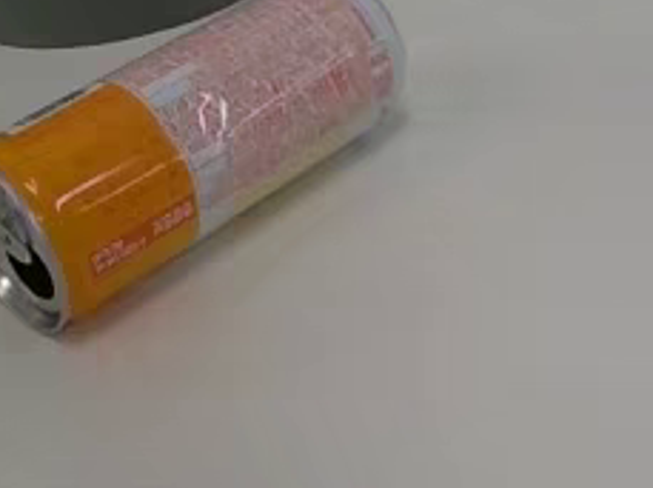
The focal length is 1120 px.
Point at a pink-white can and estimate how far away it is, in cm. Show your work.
Pixel: (181, 141)
Opposite edges: (137, 57), (227, 223)
Size in the image = sqrt((227 - 137)**2 + (223 - 57)**2) = 189 px
Real size ~ 5.1 cm
Distance from the camera = focal length * real size / size in the image = 1120 * 5.1 / 189 = 30.2 cm
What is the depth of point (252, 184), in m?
0.307
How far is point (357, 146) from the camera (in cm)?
35.2
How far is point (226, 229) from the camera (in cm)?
32.6
